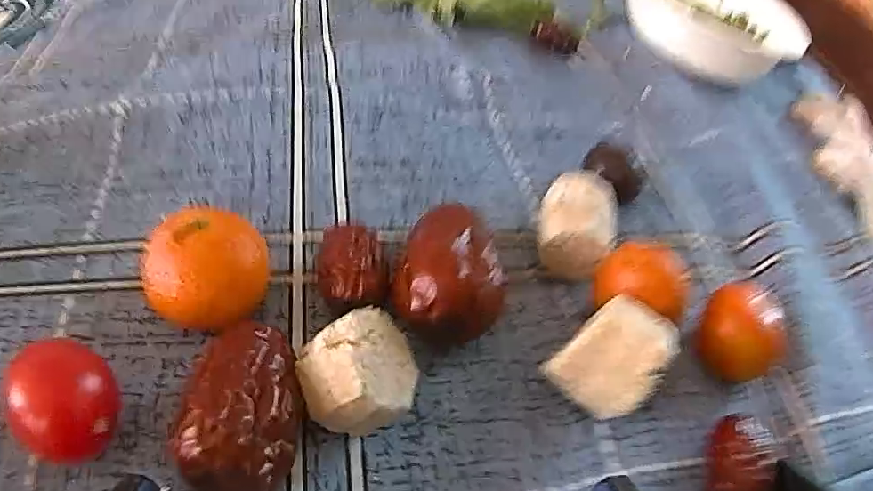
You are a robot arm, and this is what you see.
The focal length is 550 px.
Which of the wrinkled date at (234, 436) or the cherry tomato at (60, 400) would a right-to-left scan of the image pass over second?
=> The cherry tomato.
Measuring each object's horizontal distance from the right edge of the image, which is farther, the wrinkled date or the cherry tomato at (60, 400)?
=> The cherry tomato.
